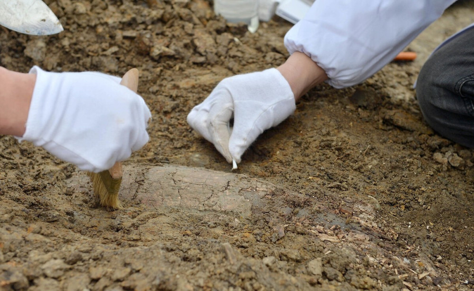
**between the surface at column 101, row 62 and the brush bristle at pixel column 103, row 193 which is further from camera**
the surface at column 101, row 62

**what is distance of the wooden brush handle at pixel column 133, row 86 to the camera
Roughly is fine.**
around 0.60 m

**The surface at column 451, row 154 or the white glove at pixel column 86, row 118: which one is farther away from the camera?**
the surface at column 451, row 154

